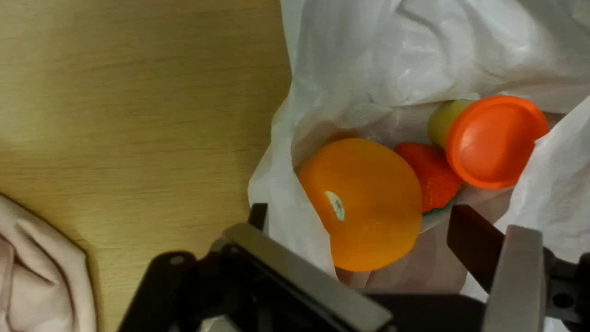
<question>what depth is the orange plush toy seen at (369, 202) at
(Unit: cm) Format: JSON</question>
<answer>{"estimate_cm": 18.4}</answer>
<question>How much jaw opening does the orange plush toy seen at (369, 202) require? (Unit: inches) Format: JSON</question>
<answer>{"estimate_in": 2.3}</answer>
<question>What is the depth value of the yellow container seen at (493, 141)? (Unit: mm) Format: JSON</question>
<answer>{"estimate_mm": 185}</answer>
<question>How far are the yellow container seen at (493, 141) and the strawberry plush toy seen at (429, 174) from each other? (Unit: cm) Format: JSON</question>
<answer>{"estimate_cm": 4.0}</answer>
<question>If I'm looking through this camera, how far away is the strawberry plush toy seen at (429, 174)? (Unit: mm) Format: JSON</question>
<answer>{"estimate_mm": 209}</answer>
